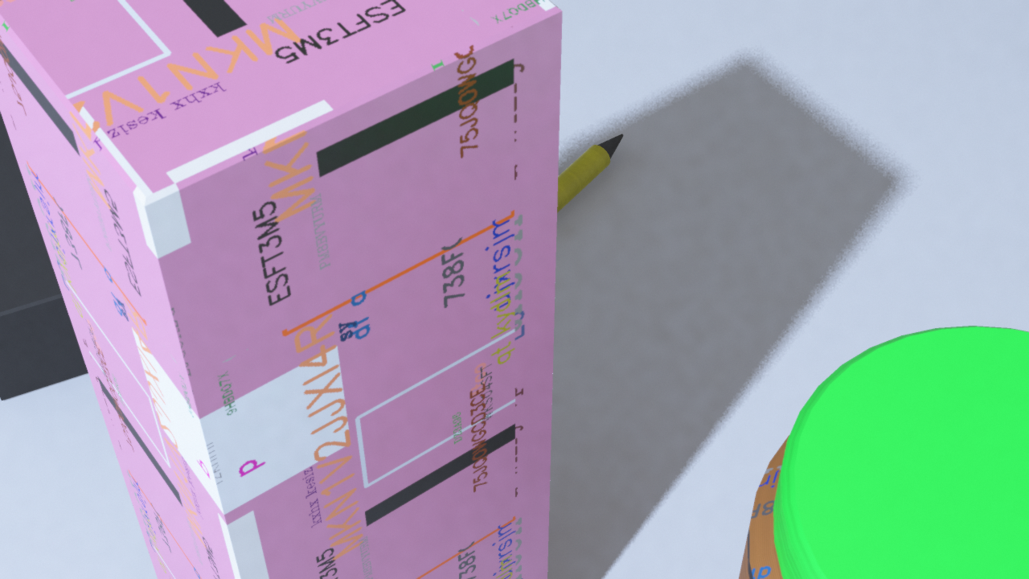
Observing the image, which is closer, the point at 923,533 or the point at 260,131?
the point at 260,131

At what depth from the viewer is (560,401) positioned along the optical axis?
1.523 feet

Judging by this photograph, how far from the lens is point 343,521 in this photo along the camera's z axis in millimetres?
307

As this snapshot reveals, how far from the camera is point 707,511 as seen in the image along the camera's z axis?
43.8cm

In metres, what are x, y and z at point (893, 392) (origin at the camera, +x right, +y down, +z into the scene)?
(0.067, 0.018, 0.276)

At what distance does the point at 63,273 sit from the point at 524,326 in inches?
3.61

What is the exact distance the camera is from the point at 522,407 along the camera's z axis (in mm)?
321

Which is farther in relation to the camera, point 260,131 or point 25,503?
point 25,503

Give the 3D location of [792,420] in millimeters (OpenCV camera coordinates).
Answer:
(82, 39, 459)

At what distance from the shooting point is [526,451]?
1.096 ft

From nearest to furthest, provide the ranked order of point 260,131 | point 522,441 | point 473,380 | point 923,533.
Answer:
1. point 260,131
2. point 923,533
3. point 473,380
4. point 522,441

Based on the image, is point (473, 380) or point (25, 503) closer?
point (473, 380)

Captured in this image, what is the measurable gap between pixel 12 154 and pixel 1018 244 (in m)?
0.32

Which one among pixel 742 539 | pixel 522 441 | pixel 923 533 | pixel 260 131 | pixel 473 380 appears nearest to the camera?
pixel 260 131

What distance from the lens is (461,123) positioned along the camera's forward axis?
252 mm

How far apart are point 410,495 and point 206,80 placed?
4.37 inches

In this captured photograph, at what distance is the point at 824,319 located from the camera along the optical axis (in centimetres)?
48.5

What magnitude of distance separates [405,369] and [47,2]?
0.09 m

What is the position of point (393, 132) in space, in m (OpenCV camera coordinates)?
(-0.019, -0.025, 0.243)

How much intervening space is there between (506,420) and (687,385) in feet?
0.52

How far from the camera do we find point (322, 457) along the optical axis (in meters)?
0.29

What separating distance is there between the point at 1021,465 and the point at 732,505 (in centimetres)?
17.9

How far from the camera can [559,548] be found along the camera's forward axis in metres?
0.43
